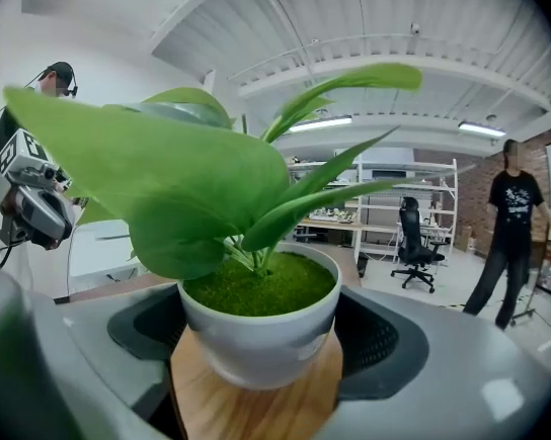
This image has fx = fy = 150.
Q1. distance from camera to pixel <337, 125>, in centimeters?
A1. About 329.6 cm.

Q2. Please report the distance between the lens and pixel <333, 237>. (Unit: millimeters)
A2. It's roughly 2996 mm from the lens.

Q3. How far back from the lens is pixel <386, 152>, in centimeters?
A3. 363.4 cm, roughly.

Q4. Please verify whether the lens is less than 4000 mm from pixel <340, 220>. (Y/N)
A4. Y

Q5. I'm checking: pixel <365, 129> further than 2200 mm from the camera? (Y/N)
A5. Y

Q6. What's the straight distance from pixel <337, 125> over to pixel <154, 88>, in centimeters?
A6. 371.0 cm

